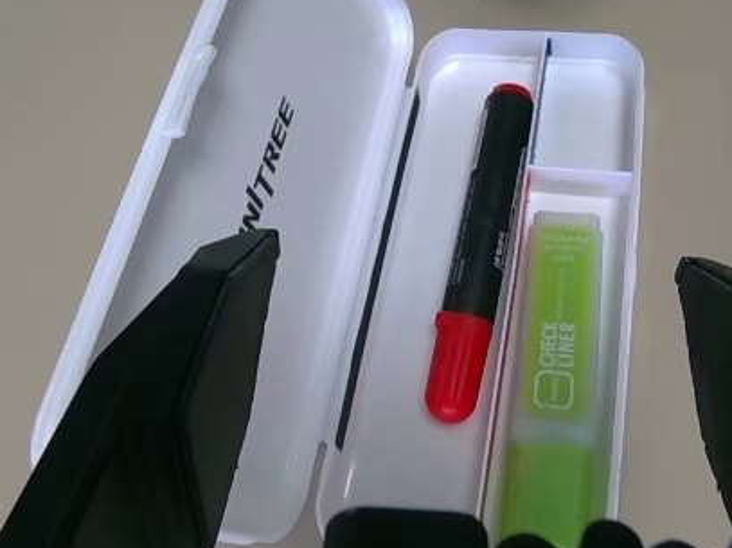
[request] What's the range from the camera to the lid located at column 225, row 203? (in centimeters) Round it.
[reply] The depth is 20 cm.
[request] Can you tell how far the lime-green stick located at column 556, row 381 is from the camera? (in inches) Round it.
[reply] Roughly 8 in.
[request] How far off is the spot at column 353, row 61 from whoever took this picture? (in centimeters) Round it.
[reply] The depth is 25 cm.
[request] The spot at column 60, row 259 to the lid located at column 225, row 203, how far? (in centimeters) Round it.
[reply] I get 12 cm.
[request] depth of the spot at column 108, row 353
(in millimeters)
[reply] 87 mm from the camera.
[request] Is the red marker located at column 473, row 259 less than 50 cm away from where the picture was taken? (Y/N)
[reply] Y
